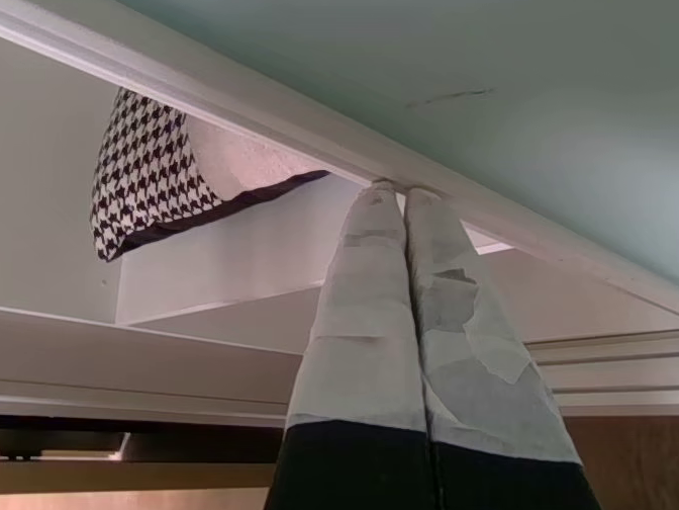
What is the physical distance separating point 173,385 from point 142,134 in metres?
0.427

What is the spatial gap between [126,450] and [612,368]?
74.0 cm

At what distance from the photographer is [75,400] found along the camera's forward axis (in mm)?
857

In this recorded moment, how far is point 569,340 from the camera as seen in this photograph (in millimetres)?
898

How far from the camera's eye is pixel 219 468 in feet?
3.732

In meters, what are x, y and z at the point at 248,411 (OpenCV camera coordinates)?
(-0.146, 0.249, 1.047)

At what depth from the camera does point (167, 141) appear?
635 mm

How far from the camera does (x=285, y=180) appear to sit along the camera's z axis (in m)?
0.554

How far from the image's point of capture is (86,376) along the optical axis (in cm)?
86.9

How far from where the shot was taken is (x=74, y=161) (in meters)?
0.863

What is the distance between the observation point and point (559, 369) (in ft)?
2.962

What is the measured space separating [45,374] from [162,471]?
311 millimetres

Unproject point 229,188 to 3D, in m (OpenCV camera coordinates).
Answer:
(-0.100, -0.061, 0.595)

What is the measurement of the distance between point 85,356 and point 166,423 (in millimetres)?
266

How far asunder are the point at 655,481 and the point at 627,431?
0.230ft

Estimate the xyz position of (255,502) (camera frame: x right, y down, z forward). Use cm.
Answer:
(-17.3, 50.7, 134.9)

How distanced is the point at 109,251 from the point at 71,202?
0.151m

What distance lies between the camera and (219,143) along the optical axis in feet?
1.872
